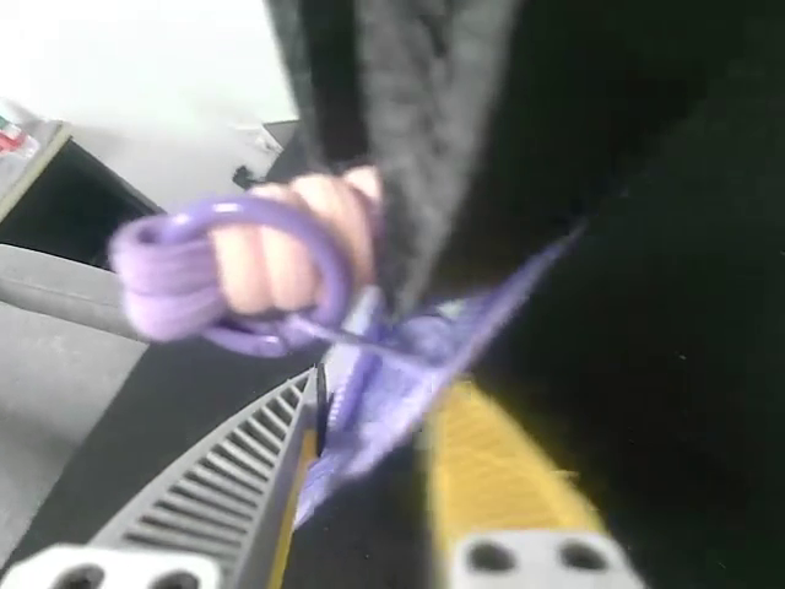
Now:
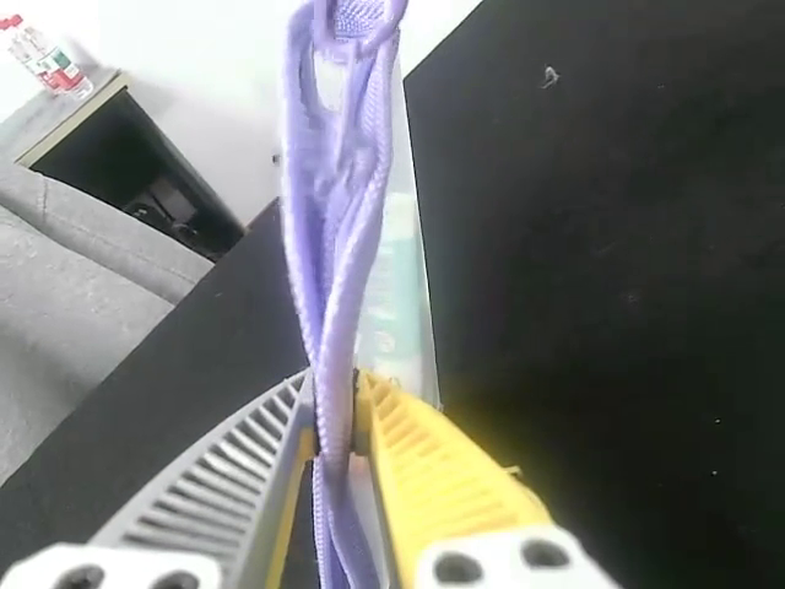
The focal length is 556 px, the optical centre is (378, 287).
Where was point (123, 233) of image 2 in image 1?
[82, 284]
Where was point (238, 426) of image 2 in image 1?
on the gripper
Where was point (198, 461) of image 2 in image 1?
on the gripper
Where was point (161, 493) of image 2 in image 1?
on the gripper
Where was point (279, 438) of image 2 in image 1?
on the gripper
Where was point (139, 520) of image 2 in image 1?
on the gripper
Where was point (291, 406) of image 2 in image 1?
on the gripper
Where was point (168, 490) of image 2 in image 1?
on the gripper
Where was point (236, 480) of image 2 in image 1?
on the gripper
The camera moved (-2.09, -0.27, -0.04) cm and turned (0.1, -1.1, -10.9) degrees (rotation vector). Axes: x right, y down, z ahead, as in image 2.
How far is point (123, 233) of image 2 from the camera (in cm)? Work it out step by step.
Match in image 1: (82, 284)
Lens distortion: small
Corrected for the turn = (82, 284) rotated by (-0.1, 1.1, 10.9) degrees = (101, 231)
Disparity in x = 101 - 123 = -22 px
Pixels from centre = 101 - 378 = -277 px
Depth = (focal length * move right - pixels from centre * move ahead) / disparity = (556 * (-2.09) - (-277) * (-0.04)) / (-22) = (-1162.04 - 11.08) / (-22) = -1173.12 / (-22) = 53.3 cm
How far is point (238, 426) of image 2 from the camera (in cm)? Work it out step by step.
Match in image 1: it moves with the camera, so can't triangulate
Depth ~ 10.8 cm
